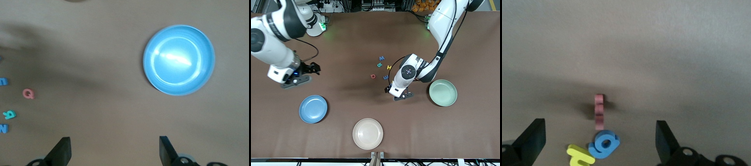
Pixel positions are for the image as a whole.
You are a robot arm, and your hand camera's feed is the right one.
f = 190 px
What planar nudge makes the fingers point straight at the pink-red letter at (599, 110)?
Translate 0.3 cm to the left and 0.9 cm up.
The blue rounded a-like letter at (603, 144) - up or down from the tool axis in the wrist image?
Down, in the camera frame.
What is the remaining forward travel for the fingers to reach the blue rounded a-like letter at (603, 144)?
About 4.3 cm along the axis.
